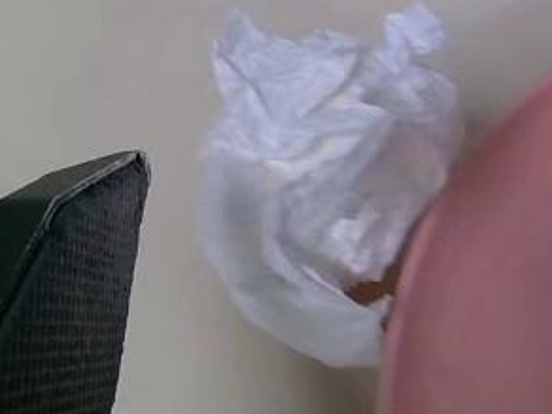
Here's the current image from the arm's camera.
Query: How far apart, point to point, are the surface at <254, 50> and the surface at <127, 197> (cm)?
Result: 4.9 cm
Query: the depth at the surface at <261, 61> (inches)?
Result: 5.2 in
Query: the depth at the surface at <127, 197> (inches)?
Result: 3.8 in
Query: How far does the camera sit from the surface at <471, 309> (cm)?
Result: 15.0 cm
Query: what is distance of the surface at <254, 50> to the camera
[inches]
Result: 5.3 in
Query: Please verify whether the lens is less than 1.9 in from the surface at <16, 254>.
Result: No
